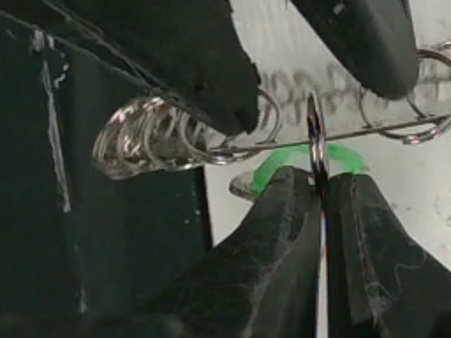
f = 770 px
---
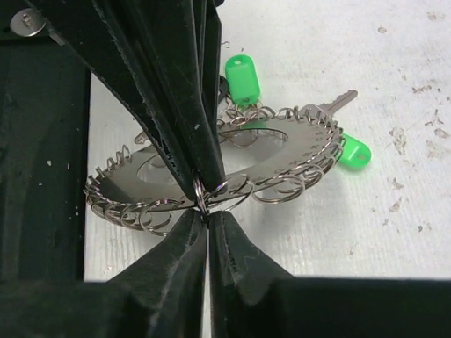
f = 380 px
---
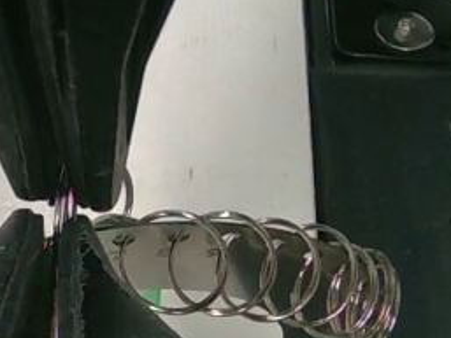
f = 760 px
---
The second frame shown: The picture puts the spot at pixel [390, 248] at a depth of 249 mm.
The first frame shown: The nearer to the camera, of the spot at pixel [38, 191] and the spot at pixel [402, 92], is the spot at pixel [402, 92].
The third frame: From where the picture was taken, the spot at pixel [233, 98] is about 393 mm away.
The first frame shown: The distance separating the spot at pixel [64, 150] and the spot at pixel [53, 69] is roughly 37 mm.
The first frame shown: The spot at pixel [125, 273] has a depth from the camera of 370 mm.
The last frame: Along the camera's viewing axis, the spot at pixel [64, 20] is 105 mm out.
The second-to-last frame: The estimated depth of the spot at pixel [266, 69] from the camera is 303 mm.
